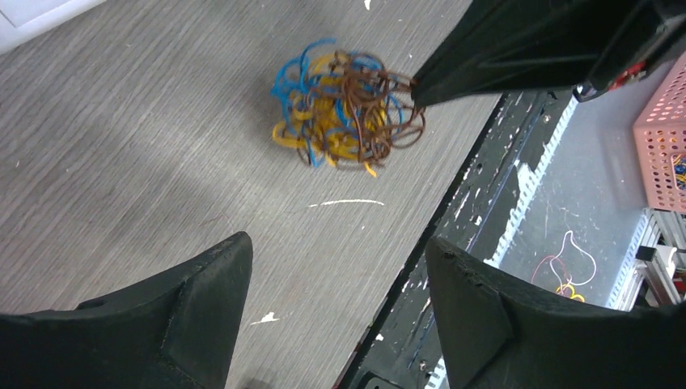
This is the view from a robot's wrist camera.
more distant of the point at column 441, row 141 / the point at column 515, row 236	The point at column 515, row 236.
Euclidean the point at column 515, row 236–the point at column 441, row 141	0.185 metres.
depth of the point at column 162, row 169	0.233 metres.
the point at column 162, row 169 distance from the point at column 153, row 109	0.040 metres.
the point at column 368, row 341 depth estimate	0.347 metres.
the point at column 368, row 348 to the point at column 153, row 109 depth separation	0.120 metres.
sensor-to-point at column 40, row 154 distance	0.199 metres.
line length the point at column 40, row 154 to the point at column 368, row 348	0.304 metres.
